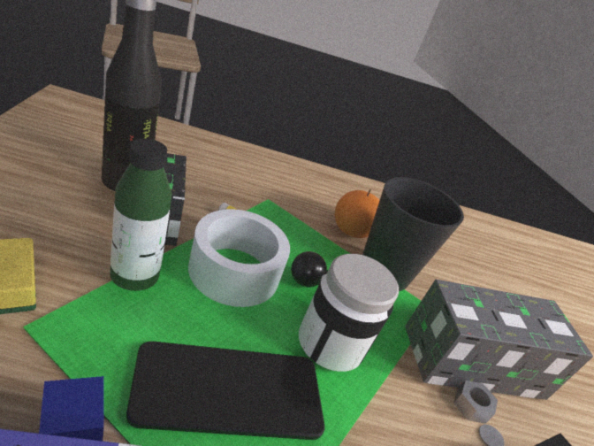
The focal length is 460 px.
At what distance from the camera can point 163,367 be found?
37.9 cm

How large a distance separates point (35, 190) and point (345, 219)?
1.225 ft

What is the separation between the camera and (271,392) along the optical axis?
0.391 m

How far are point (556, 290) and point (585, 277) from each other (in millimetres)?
89

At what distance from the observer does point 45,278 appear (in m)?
0.426

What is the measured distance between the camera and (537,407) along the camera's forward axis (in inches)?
19.04

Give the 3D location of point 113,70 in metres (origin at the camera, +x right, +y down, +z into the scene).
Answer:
(-0.195, -0.162, 0.482)

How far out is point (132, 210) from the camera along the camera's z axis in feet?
1.268

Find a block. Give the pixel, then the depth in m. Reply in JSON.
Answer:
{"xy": [73, 408], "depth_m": 0.300}

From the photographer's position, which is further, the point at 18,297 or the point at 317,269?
the point at 317,269

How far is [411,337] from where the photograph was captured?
1.633 feet

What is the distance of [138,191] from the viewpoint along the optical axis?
38.1cm

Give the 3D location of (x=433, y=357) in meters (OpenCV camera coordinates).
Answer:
(0.130, 0.129, 0.451)

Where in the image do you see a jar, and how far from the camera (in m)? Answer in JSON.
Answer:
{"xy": [347, 311], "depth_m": 0.393}

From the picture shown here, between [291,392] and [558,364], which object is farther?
[558,364]

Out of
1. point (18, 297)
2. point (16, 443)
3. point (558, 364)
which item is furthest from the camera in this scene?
point (558, 364)

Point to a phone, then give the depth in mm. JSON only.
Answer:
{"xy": [224, 392], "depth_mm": 378}

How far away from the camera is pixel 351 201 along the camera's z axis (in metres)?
0.598

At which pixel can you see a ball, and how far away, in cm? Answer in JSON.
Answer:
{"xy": [308, 269], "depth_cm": 49.5}

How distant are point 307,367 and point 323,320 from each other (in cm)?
4.9

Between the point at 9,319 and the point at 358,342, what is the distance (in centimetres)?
30.1
